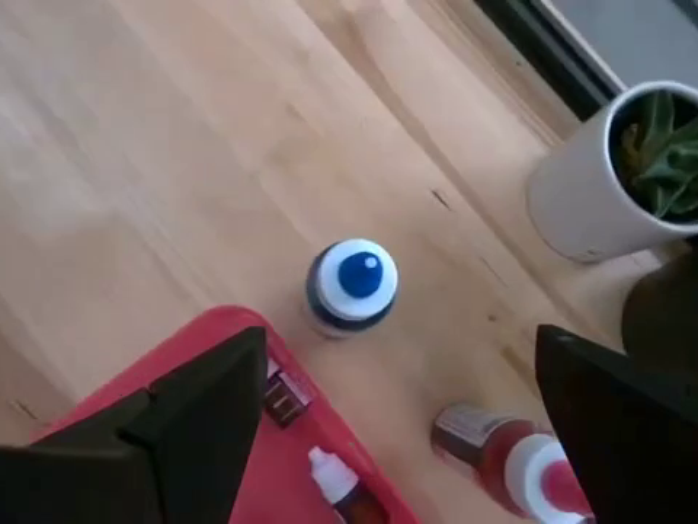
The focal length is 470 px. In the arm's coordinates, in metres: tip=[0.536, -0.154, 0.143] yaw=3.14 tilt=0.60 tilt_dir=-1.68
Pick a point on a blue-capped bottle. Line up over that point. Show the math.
Blue-capped bottle: pixel (352, 270)
Spot straight below the gripper: (363, 363)
Offset right in the image ≈ -0.011 m
Offset up in the image ≈ 0.027 m
Image right, in the arm's axes = (cos(yaw), sin(yaw)) = (cos(3.14), sin(3.14)) = (-1.000, 0.002)
Image up, in the arm's axes = (-sin(yaw), cos(yaw)) = (-0.002, -1.000)
Move = offset right * image right + offset up * image up = -0.011 * (-1.000, 0.002) + 0.027 * (-0.002, -1.000) = (0.011, -0.027) m
Goal = tip + move = (0.536, -0.154) + (0.011, -0.027) = (0.547, -0.181) m
Distance to move = sqrt(0.011^2 + (-0.027)^2) = 0.029 m
Already lined up (within 0.02 m)? 0.029 >= 0.02, so no
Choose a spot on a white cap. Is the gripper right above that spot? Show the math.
White cap: pixel (333, 475)
Spot straight below the gripper: (363, 363)
Offset right in the image ≈ -0.015 m
Offset up in the image ≈ -0.052 m
Image right, in the arm's axes = (cos(yaw), sin(yaw)) = (cos(3.14), sin(3.14)) = (-1.000, 0.002)
Image up, in the arm's axes = (-sin(yaw), cos(yaw)) = (-0.002, -1.000)
Move = offset right * image right + offset up * image up = -0.015 * (-1.000, 0.002) + (-0.052) * (-0.002, -1.000) = (0.015, 0.052) m
Goal = tip + move = (0.536, -0.154) + (0.015, 0.052) = (0.551, -0.102) m
Distance to move = sqrt(0.015^2 + 0.052^2) = 0.054 m
Lined up (within 0.02 m)? 0.054 >= 0.02, so no
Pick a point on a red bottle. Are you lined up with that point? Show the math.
Red bottle: pixel (511, 451)
Spot straight below the gripper: (363, 363)
Offset right in the image ≈ 0.048 m
Offset up in the image ≈ -0.034 m
Image right, in the arm's axes = (cos(yaw), sin(yaw)) = (cos(3.14), sin(3.14)) = (-1.000, 0.002)
Image up, in the arm's axes = (-sin(yaw), cos(yaw)) = (-0.002, -1.000)
Move = offset right * image right + offset up * image up = 0.048 * (-1.000, 0.002) + (-0.034) * (-0.002, -1.000) = (-0.048, 0.034) m
Goal = tip + move = (0.536, -0.154) + (-0.048, 0.034) = (0.488, -0.120) m
Distance to move = sqrt((-0.048)^2 + 0.034^2) = 0.059 m
Lined up (within 0.02 m)? 0.059 >= 0.02, so no
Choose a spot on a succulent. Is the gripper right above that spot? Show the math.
Succulent: pixel (685, 165)
Spot straight below the gripper: (363, 363)
Offset right in the image ≈ 0.129 m
Offset up in the image ≈ 0.079 m
Image right, in the arm's axes = (cos(yaw), sin(yaw)) = (cos(3.14), sin(3.14)) = (-1.000, 0.002)
Image up, in the arm's axes = (-sin(yaw), cos(yaw)) = (-0.002, -1.000)
Move = offset right * image right + offset up * image up = 0.129 * (-1.000, 0.002) + 0.079 * (-0.002, -1.000) = (-0.129, -0.079) m
Goal = tip + move = (0.536, -0.154) + (-0.129, -0.079) = (0.407, -0.233) m
Distance to move = sqrt((-0.129)^2 + (-0.079)^2) = 0.151 m
Lined up (within 0.02 m)? 0.151 >= 0.02, so no
